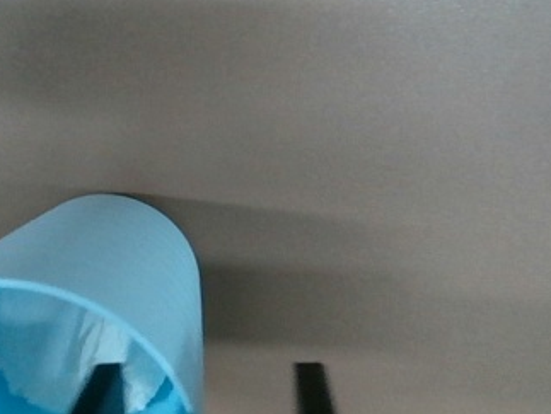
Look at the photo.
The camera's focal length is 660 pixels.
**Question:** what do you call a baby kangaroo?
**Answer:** a joey

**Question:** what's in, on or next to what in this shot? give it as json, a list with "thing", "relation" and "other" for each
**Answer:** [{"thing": "whitish crumpled-looking material", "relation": "in", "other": "light blue cup-like container"}, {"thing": "light blue cup-like container", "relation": "on", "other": "plain greyish surface"}]

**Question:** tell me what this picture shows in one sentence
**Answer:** a light blue, cup-like container with something whitish inside sits at the lower left on a plain grey-brown surface, with two dark gripper tips poking in at the bottom edge.

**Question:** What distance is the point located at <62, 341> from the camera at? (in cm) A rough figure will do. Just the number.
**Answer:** 20

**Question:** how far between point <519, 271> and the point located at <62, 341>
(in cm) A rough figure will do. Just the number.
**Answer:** 14

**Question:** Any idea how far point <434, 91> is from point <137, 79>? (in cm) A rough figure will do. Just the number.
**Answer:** 9

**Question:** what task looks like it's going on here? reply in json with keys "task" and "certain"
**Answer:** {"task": "possibly putting something into or taking something out of a light blue container with a gripper", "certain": false}

